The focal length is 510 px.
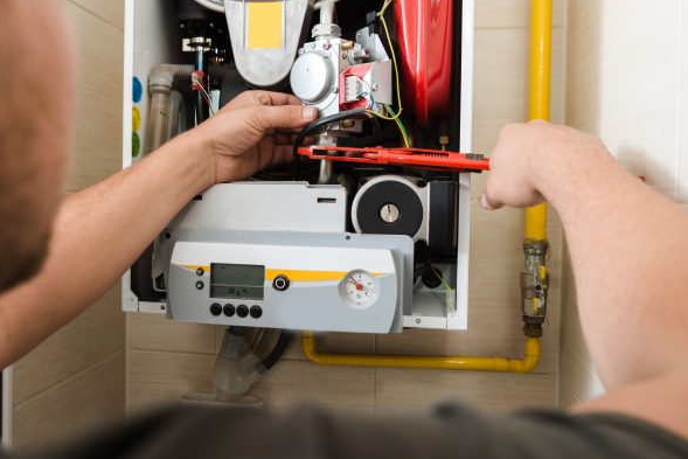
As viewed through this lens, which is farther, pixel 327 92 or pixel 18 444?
pixel 18 444

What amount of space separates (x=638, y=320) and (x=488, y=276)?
0.85m

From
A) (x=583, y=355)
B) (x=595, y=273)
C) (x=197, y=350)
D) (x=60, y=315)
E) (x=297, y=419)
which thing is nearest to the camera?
(x=297, y=419)

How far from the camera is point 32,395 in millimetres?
1114

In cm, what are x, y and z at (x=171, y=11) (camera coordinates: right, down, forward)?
(-37, -47, 105)

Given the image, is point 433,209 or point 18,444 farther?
point 18,444

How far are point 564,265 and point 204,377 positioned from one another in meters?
0.98

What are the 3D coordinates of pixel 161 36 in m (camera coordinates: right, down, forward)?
(-0.38, -0.40, 1.02)

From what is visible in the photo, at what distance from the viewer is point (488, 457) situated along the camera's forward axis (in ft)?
0.90

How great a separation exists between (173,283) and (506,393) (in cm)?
89

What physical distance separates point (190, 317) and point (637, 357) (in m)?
0.67

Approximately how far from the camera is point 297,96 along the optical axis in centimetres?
94

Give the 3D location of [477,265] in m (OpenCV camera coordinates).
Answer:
(0.33, 0.09, 1.31)

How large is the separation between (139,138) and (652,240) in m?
0.83

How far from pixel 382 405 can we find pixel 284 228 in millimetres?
692

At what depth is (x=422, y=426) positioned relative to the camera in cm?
29

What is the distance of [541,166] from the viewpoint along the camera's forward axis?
0.69m

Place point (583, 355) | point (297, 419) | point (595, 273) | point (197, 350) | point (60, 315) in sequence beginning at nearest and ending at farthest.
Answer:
1. point (297, 419)
2. point (595, 273)
3. point (60, 315)
4. point (583, 355)
5. point (197, 350)

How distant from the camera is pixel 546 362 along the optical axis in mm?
1308

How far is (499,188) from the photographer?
2.52 feet

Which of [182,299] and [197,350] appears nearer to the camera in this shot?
[182,299]

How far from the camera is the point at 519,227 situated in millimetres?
1289

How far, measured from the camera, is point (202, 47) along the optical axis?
1.03 metres
